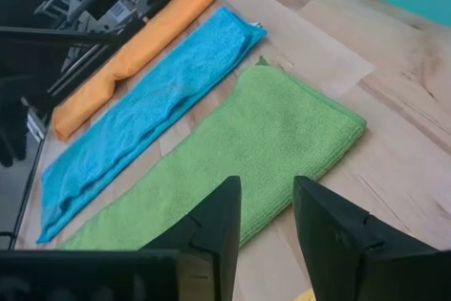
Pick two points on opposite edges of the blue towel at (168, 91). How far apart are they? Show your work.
Real span: about 39.4 cm
Opposite edges: (41, 211), (243, 21)
Apparent span = sqrt((243 - 41)^2 + (211 - 21)^2) = 277 px
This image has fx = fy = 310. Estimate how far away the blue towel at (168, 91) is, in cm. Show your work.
Depth = focal length * real span / apparent span = 310 * 39.4 / 277 = 44.1 cm
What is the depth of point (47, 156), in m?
0.574
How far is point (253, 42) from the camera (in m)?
0.378
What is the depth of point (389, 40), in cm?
25.7
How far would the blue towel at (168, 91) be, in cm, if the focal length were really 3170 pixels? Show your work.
Depth = focal length * real span / apparent span = 3170 * 39.4 / 277 = 450.9 cm
